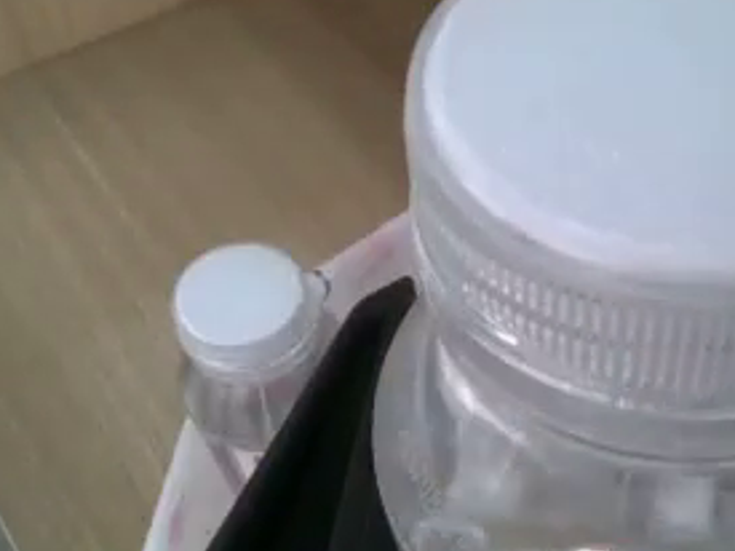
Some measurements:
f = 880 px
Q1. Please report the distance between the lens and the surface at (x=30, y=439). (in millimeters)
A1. About 459 millimeters.

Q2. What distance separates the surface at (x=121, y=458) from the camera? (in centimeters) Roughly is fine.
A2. About 45 centimeters.

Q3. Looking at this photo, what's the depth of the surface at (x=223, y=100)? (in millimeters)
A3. I'd say 576 millimeters.

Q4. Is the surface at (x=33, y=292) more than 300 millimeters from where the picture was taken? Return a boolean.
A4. true

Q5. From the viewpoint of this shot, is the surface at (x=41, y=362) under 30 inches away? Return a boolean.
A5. true

